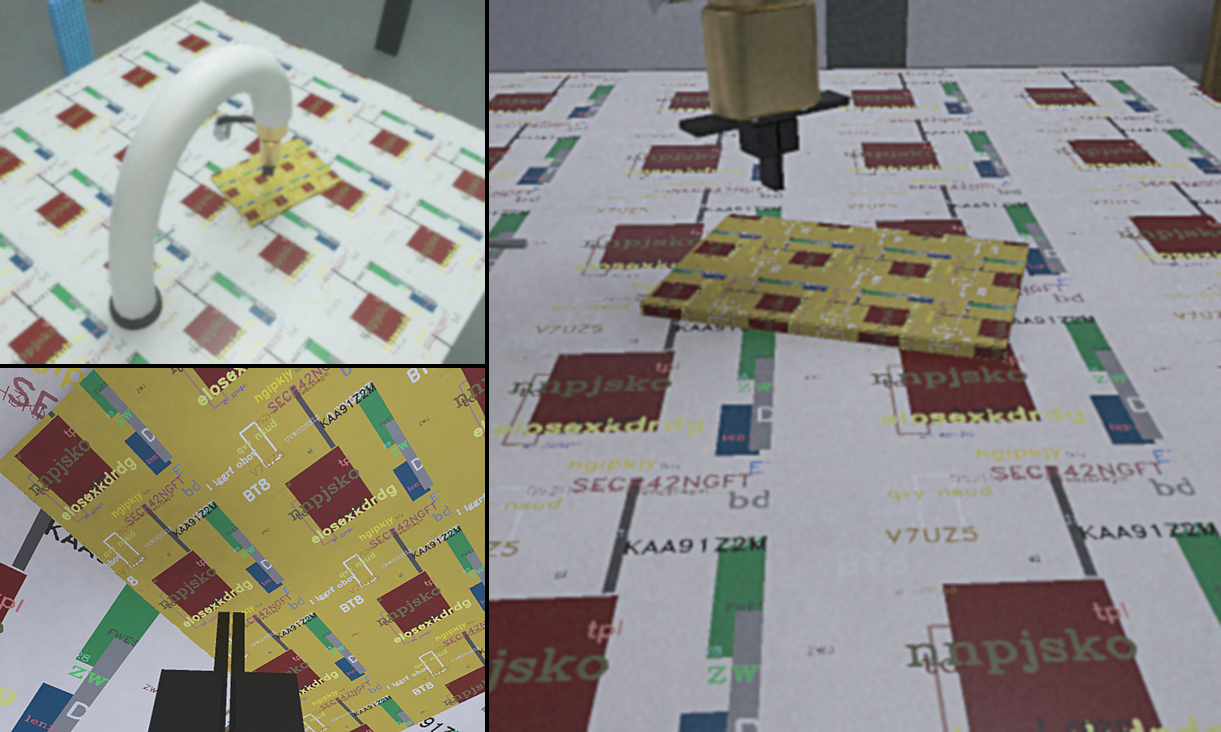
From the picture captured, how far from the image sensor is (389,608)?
20.0 centimetres

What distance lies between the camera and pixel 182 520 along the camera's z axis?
0.576ft

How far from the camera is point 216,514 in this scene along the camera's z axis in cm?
17.4

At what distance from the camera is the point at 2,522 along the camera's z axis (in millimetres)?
185

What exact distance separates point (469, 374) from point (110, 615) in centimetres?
17.6

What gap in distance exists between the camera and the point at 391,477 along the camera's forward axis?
0.168 m

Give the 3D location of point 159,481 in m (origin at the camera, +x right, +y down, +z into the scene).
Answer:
(-0.031, -0.026, 0.167)

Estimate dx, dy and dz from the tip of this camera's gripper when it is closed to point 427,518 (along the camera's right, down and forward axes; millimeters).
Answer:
(77, -37, 55)

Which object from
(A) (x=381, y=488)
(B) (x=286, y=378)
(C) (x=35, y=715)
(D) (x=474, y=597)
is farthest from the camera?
(C) (x=35, y=715)

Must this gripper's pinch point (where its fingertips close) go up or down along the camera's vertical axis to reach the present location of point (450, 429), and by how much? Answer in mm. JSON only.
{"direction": "up", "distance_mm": 67}

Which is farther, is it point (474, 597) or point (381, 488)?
point (474, 597)

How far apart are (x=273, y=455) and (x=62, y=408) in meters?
0.075

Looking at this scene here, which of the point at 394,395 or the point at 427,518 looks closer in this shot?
the point at 394,395

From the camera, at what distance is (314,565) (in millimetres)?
188

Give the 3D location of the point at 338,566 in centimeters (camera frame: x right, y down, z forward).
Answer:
(4.0, 0.7, 18.8)

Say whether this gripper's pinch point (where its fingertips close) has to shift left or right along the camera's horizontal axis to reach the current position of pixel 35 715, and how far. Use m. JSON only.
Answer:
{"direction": "left", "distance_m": 0.110}

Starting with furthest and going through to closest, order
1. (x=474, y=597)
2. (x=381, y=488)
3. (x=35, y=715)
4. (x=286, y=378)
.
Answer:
(x=35, y=715) → (x=474, y=597) → (x=381, y=488) → (x=286, y=378)

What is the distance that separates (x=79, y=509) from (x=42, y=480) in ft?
0.055

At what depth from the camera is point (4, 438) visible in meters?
0.167

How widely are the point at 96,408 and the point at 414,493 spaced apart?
121mm

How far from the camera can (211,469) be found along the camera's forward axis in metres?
0.165

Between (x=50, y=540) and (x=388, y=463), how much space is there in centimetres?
14.0

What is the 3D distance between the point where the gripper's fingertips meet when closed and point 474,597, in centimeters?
13.1

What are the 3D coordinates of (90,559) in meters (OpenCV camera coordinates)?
(-0.066, 0.004, 0.194)

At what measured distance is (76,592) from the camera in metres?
0.203
